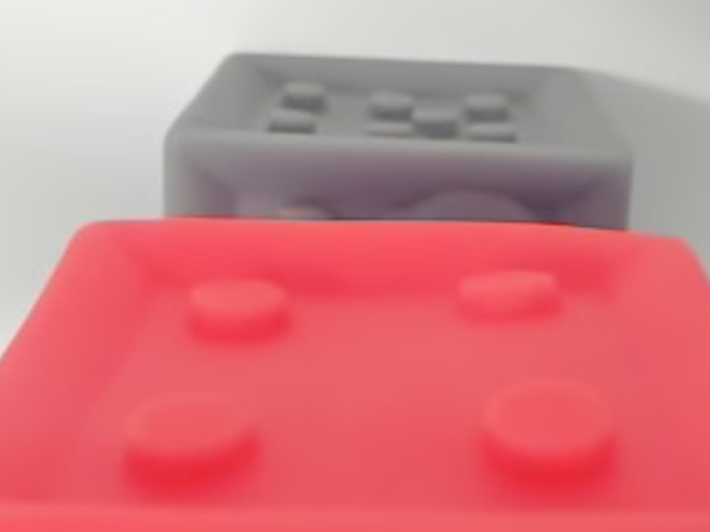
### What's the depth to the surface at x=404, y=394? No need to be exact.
8 centimetres

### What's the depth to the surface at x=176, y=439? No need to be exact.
7 centimetres

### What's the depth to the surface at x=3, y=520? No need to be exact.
7 centimetres

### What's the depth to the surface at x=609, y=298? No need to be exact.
10 centimetres

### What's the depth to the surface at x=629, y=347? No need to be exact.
9 centimetres

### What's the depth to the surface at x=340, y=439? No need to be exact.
8 centimetres

